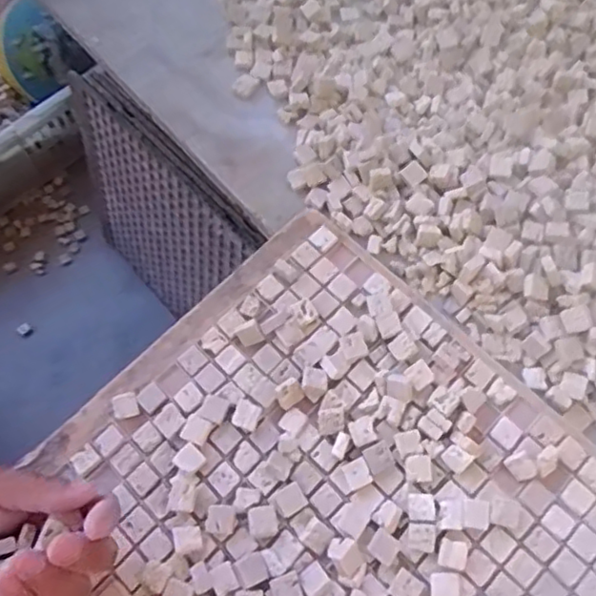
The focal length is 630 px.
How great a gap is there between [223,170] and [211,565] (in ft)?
0.911

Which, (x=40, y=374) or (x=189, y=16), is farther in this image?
(x=40, y=374)

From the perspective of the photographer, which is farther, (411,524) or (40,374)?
(40,374)

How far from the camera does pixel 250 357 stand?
426 millimetres

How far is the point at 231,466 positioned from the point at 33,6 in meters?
0.718

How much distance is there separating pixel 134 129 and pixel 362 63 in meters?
0.287

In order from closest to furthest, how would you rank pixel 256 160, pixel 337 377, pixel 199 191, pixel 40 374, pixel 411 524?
pixel 411 524 < pixel 337 377 < pixel 256 160 < pixel 199 191 < pixel 40 374

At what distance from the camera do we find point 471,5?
20.62 inches

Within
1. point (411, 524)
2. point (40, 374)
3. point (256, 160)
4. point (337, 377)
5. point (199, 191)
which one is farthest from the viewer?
point (40, 374)

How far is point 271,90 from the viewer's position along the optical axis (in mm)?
506

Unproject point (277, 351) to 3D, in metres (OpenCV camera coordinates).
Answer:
(-0.013, 0.035, 0.424)

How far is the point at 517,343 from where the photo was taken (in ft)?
1.378

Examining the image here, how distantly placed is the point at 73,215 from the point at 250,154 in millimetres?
602

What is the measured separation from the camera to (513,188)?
1.456 feet

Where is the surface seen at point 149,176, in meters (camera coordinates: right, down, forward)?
(-0.169, -0.139, 0.723)

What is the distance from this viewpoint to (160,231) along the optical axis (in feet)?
2.638

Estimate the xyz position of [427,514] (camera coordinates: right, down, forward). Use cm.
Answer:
(7.5, 12.4, 37.1)

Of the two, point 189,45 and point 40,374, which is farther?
point 40,374

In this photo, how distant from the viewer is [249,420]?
0.402m

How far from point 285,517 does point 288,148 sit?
0.265 m

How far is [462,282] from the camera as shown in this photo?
43.1 cm

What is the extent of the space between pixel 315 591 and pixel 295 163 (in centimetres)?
29.1

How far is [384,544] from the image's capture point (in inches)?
14.42
